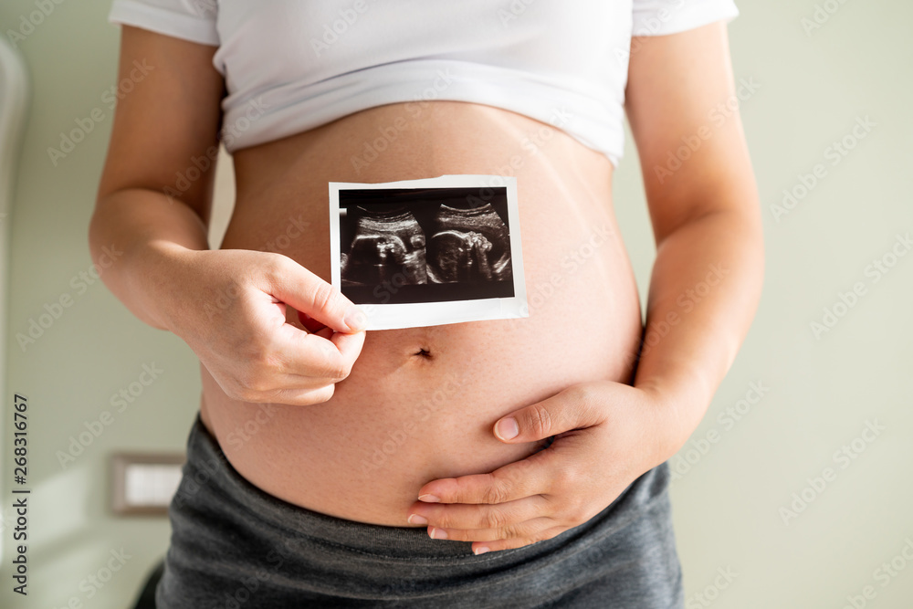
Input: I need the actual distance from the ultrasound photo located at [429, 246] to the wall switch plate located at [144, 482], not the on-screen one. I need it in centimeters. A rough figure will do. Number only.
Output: 52
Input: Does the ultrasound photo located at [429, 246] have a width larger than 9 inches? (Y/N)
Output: N
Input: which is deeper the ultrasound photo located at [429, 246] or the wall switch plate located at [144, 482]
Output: wall switch plate
